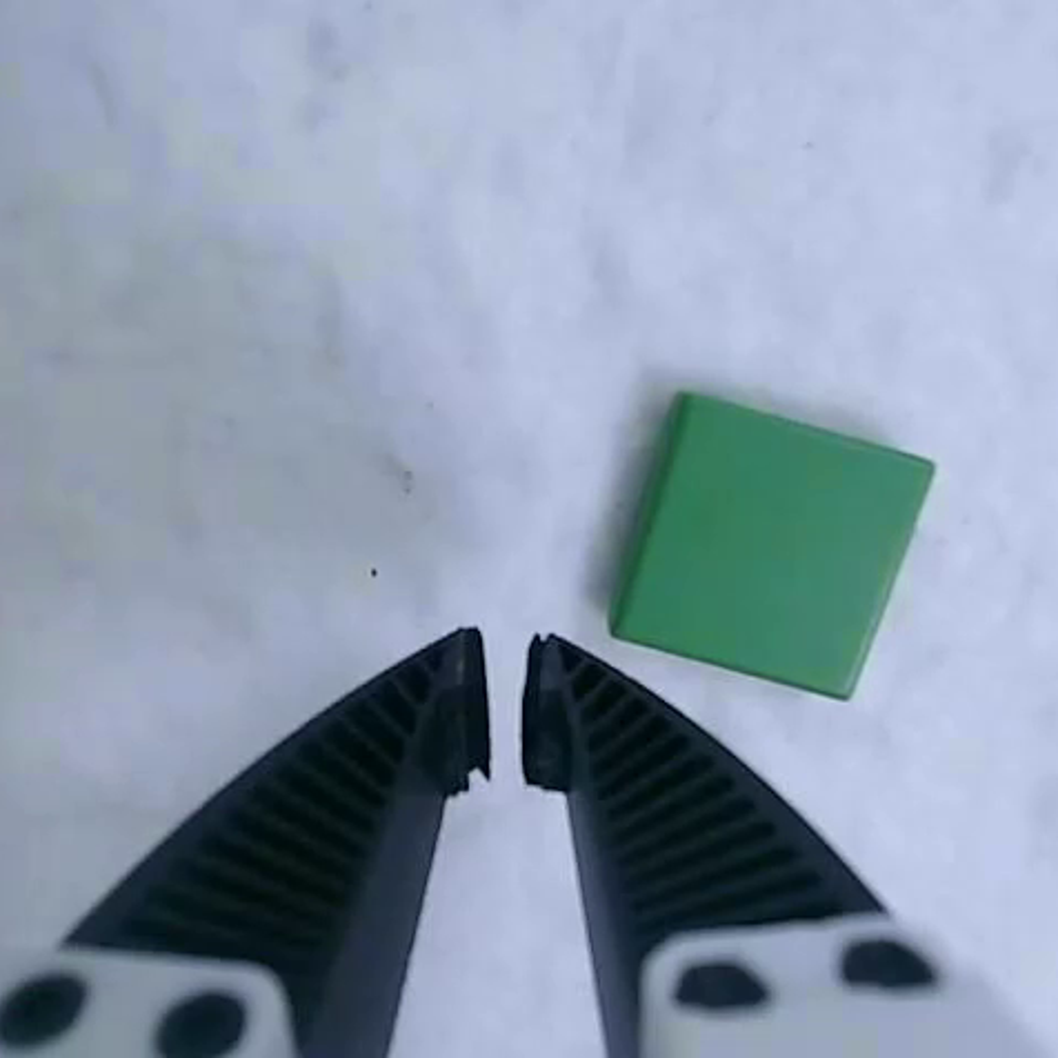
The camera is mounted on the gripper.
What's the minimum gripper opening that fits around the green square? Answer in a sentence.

The true width of the green square is 1.5 inches.

